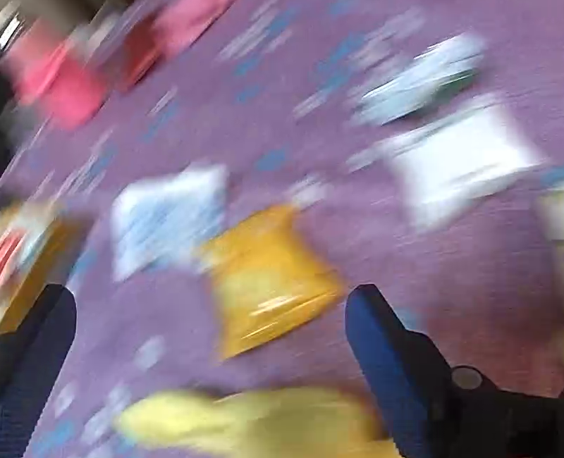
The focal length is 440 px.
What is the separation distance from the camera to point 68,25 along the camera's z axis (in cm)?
164.0

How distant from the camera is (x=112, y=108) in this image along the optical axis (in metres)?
0.50

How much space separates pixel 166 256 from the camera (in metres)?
0.30

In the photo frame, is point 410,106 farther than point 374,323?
Yes

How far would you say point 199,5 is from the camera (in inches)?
19.11

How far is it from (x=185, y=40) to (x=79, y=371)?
1.334 feet

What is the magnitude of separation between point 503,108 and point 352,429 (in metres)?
0.19

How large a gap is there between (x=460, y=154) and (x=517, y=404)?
0.562 ft

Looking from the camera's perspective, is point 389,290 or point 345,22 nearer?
point 389,290

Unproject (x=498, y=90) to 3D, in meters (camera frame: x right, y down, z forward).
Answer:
(0.137, -0.079, 0.235)

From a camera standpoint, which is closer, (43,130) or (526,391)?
(526,391)

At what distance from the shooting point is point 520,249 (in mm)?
184

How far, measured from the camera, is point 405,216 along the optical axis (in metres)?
0.23

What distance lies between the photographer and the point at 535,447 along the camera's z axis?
0.223 ft

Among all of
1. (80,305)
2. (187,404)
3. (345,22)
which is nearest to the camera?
(187,404)

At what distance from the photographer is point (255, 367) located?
0.22m

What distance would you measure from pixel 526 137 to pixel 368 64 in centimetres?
14.5

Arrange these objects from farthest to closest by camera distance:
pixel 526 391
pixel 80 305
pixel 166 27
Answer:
pixel 166 27, pixel 80 305, pixel 526 391

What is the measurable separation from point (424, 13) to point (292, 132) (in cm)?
15.1

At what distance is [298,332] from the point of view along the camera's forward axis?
222 mm

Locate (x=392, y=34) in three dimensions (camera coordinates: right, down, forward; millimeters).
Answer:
(93, -150, 314)

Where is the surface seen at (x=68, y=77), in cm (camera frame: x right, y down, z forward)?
(-27.2, -19.3, 48.3)

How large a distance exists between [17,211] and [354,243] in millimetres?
336
